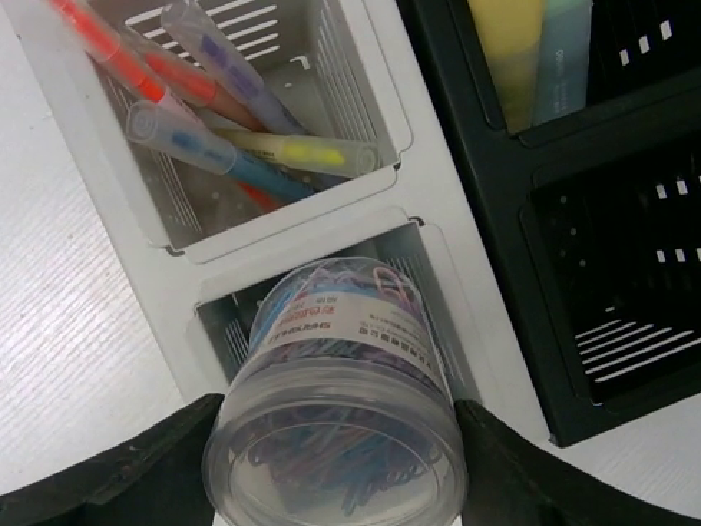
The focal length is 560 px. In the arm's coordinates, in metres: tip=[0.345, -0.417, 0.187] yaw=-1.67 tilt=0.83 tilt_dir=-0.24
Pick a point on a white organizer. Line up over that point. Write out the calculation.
White organizer: pixel (356, 91)
Where the gripper would land: (338, 407)
Error right in the picture ≈ 0.011 m
Error up in the picture ≈ 0.099 m
Picture right, in the arm's axes = (cos(yaw), sin(yaw)) = (cos(-1.67), sin(-1.67)) = (-0.099, -0.995)
Picture up, in the arm's axes = (-sin(yaw), cos(yaw)) = (0.995, -0.099)
Move = error right × picture right + error up × picture up = 0.011 × (-0.099, -0.995) + 0.099 × (0.995, -0.099) = (0.097, -0.021) m
Target = tip + move = (0.345, -0.417) + (0.097, -0.021) = (0.442, -0.438) m
Distance to move = √(0.097² + (-0.021)²) = 0.099 m
Lined up to begin with (within 0.02 m)? 0.099 ≥ 0.02, so no
